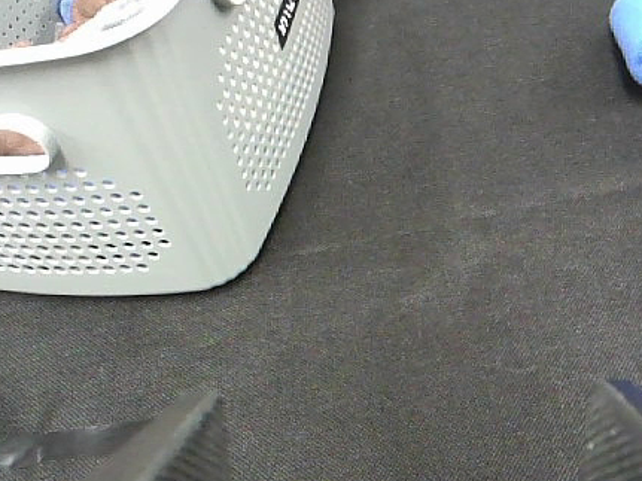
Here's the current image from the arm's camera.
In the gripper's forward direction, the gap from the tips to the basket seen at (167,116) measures 241 mm.
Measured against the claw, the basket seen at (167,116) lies left.
